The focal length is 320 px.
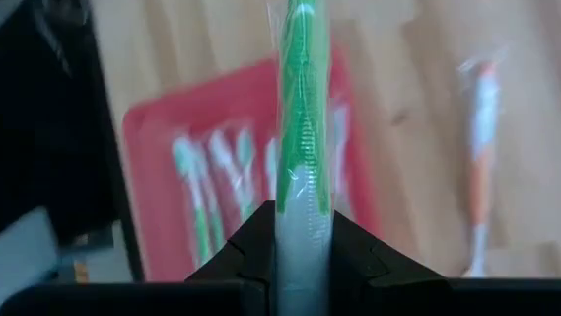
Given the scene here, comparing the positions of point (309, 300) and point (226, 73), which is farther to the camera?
point (226, 73)

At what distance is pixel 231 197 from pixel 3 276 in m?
0.51

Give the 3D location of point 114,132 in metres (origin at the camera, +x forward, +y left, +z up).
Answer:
(0.352, 0.186, 0.028)

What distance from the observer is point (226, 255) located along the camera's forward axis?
0.221ft

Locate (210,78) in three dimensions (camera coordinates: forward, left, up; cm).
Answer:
(31.0, 6.8, 7.7)

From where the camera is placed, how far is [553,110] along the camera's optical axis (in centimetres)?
22.3

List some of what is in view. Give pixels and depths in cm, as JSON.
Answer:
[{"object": "green wrapped toothbrush", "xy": [300, 106], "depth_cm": 8.3}]

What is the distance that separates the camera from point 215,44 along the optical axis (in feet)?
1.01

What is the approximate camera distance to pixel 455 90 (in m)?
0.24

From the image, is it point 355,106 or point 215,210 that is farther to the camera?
point 215,210

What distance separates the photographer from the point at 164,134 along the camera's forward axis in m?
0.30

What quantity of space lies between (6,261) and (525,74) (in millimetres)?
736

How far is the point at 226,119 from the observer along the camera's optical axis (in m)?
0.30

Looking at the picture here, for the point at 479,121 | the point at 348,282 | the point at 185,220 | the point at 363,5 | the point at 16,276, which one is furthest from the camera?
the point at 16,276

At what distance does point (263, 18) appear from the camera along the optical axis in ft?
0.96

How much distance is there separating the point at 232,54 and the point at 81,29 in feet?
0.68

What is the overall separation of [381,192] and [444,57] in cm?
11.2

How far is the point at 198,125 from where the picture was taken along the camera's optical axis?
305 millimetres
